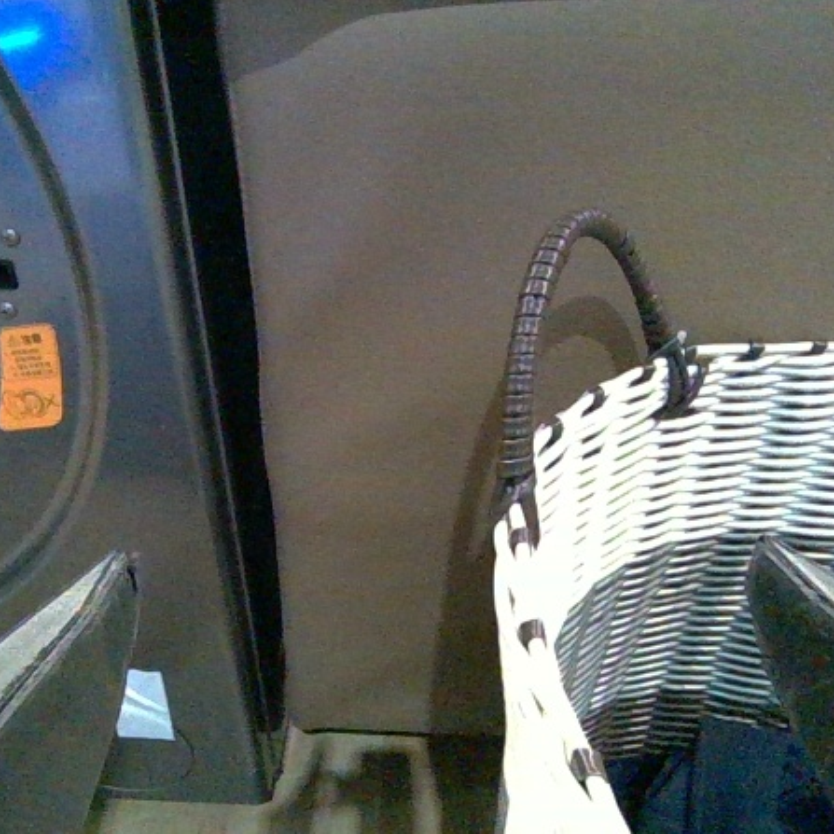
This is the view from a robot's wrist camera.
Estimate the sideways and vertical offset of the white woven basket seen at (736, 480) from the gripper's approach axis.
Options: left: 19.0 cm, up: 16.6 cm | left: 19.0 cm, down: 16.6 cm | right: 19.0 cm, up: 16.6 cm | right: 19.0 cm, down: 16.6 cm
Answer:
right: 19.0 cm, down: 16.6 cm
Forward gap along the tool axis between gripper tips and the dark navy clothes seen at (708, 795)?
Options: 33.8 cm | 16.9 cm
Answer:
16.9 cm
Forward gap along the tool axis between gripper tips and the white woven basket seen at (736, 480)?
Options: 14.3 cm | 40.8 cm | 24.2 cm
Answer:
24.2 cm
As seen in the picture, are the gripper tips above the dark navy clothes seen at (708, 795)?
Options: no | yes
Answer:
yes
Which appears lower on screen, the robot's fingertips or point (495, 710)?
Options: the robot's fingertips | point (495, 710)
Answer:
point (495, 710)
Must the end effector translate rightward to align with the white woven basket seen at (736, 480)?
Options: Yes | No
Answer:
Yes
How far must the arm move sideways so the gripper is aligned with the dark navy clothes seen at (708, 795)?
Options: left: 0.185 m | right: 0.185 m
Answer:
right: 0.185 m
